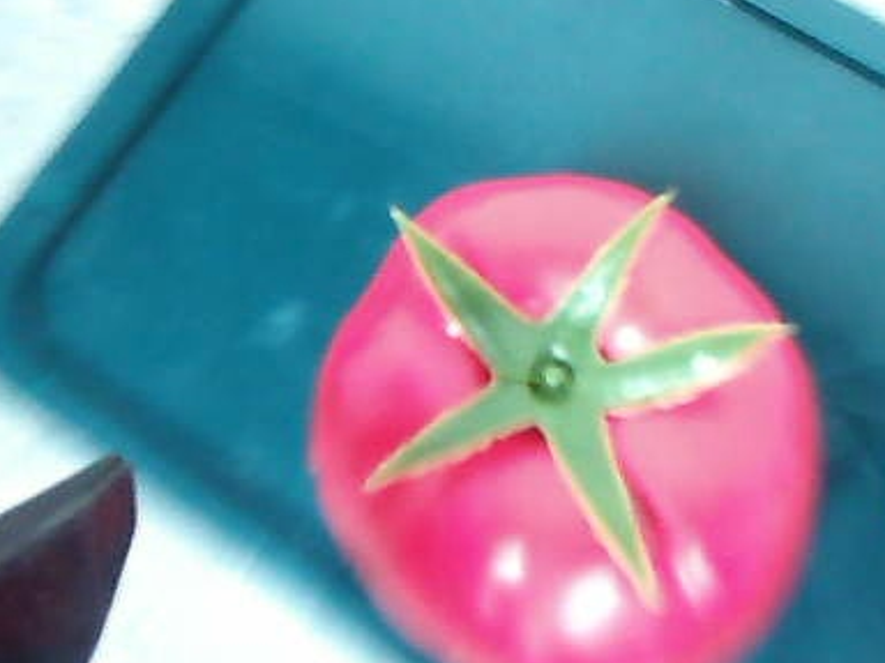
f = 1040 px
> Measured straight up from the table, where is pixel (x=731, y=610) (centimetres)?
roughly 6.3 cm
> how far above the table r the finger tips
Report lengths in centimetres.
roughly 8.3 cm
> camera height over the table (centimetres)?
roughly 20.9 cm
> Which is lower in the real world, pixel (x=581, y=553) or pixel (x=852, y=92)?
pixel (x=852, y=92)
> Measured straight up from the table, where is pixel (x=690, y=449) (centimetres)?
roughly 6.7 cm
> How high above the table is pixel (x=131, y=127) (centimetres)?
roughly 0.0 cm
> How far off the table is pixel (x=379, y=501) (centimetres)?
roughly 6.4 cm
